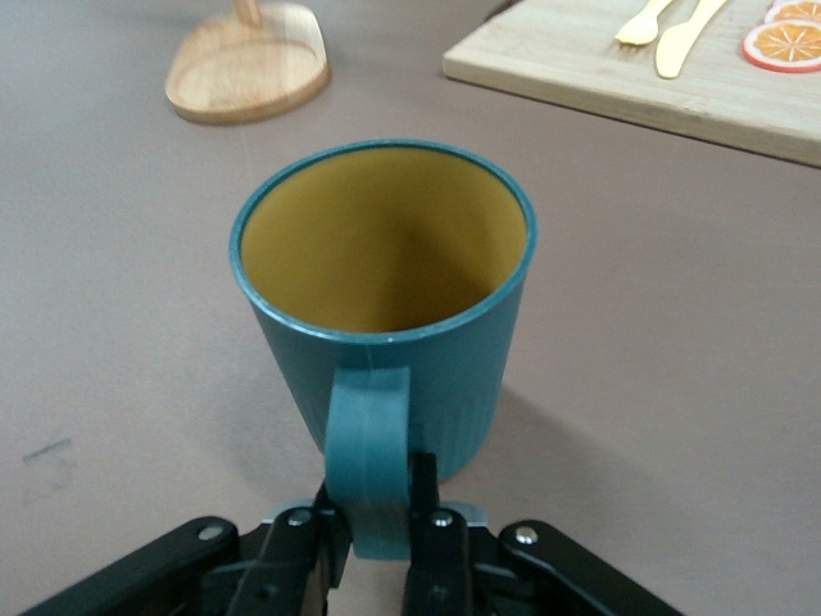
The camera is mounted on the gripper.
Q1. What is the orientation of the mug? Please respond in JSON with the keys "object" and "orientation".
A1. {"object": "mug", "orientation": "upright"}

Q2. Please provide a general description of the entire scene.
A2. A blue mug with a yellow interior stands on a plain greyish-brown surface, with its handle between the black fingers of a gripper. Behind it are a rounded wooden object with an upright post and a pale wooden board. The board holds pale yellow utensils and items resembling orange slices.

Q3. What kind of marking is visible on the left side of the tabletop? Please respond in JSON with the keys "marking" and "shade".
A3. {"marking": "short streak or smudge", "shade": "dark"}

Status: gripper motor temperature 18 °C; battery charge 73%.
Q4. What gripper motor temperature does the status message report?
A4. The reported gripper motor temperature is 18 °C.

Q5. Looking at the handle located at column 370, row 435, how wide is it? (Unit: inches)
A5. approximately 0.7 in

